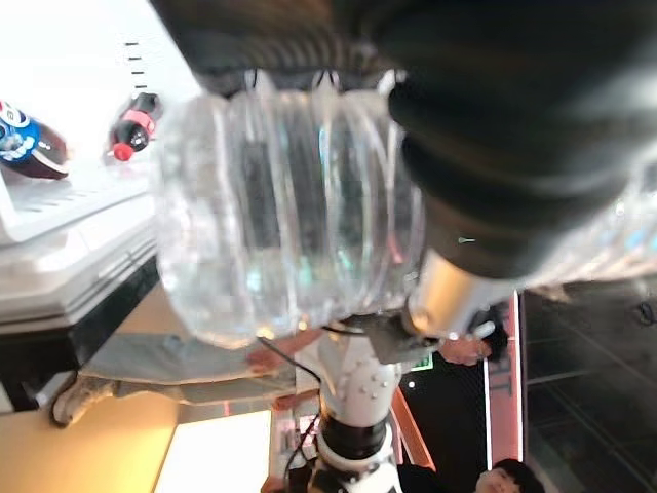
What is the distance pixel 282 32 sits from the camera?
0.208ft

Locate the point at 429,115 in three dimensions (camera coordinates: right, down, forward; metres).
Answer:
(0.018, -0.028, 0.061)

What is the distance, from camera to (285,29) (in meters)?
0.06

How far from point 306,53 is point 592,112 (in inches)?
2.12

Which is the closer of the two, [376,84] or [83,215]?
[376,84]

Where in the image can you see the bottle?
(288, 216)

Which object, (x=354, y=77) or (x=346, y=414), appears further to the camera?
(x=346, y=414)

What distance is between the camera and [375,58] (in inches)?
2.52

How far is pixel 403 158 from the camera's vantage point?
0.08m

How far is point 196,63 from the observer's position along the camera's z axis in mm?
74

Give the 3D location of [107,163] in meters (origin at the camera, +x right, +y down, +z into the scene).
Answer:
(-0.325, -0.144, 0.459)

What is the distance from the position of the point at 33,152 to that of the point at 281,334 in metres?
0.37

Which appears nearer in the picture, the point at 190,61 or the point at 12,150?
the point at 190,61

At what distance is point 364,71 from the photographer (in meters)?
0.07

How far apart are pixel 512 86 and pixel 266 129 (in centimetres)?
6.8

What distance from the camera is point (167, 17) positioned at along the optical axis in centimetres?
6.2

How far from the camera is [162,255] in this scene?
10.1 centimetres

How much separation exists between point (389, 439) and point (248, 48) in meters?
0.34

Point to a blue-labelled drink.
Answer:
[26,144]
